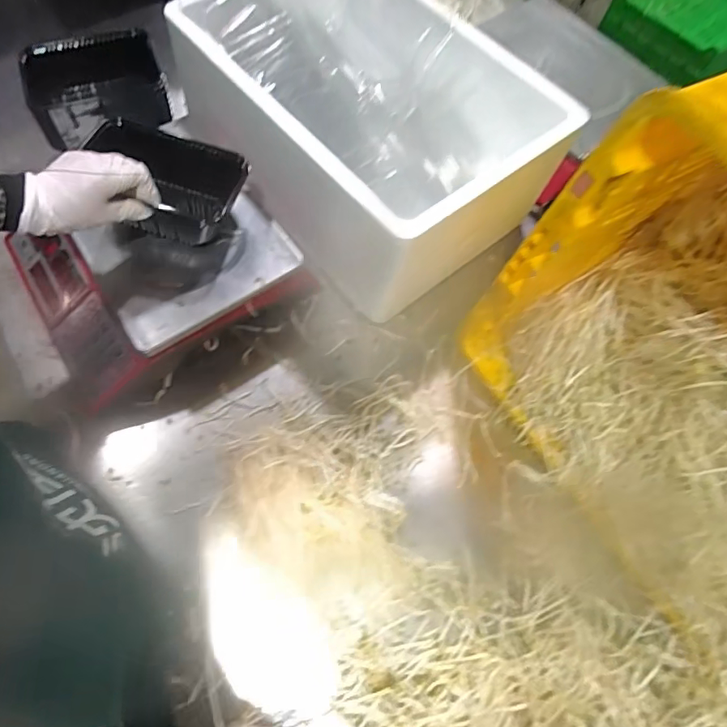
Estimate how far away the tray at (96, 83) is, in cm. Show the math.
Endpoints: (26, 104), (161, 69)
True span ~ 19.7 cm
Span in the image = sqrt((161 - 26)**2 + (104 - 69)**2) = 139 px
Focal length ~ 510 px
Distance = focal length * true span / span in the image = 510 * 19.7 / 139 = 72.3 cm
